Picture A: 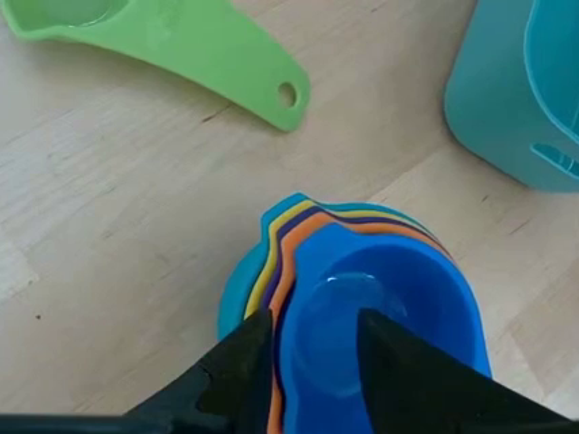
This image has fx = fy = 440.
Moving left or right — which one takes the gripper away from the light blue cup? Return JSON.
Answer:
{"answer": "left"}
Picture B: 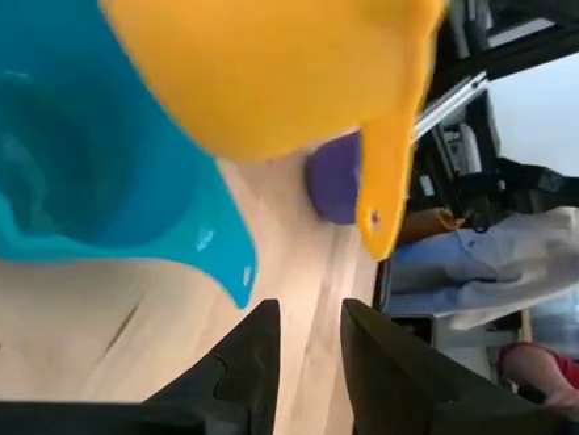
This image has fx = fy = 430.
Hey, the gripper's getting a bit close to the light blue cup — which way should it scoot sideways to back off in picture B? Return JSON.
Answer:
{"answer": "right"}
